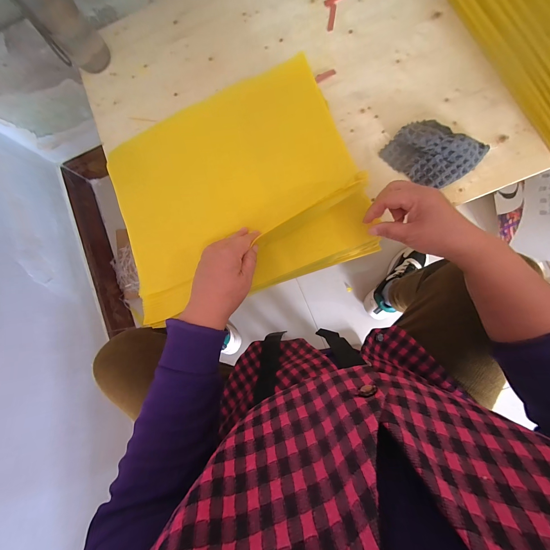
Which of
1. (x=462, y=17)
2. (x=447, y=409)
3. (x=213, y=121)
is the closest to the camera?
(x=447, y=409)

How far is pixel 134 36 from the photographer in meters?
0.510

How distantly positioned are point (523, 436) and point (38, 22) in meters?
0.844

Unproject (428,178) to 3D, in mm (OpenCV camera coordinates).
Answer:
(246, -155, 389)

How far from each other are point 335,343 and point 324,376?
0.599 feet

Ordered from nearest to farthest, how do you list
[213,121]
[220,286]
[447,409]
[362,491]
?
[362,491] → [447,409] → [220,286] → [213,121]

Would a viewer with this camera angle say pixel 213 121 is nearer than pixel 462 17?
Yes

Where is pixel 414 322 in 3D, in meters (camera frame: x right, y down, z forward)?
(0.231, 0.078, 0.403)

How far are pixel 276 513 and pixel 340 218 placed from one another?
1.014ft

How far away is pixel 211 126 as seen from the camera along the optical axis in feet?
1.218

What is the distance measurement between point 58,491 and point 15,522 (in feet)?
0.237

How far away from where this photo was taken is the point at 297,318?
31.83 inches

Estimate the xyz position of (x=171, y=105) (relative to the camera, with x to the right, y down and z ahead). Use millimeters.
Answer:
(-206, -339, 484)

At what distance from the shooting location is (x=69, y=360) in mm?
605

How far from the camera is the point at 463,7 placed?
0.413m

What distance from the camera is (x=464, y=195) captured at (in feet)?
1.280

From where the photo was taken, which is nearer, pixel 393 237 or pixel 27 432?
pixel 393 237

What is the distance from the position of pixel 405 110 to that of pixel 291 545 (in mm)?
557

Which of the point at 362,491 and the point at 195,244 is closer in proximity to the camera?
the point at 362,491

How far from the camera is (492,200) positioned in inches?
29.31

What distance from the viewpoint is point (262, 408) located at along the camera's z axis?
22.7 centimetres

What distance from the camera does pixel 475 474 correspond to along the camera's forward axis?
0.153 m

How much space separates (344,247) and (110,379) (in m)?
0.407
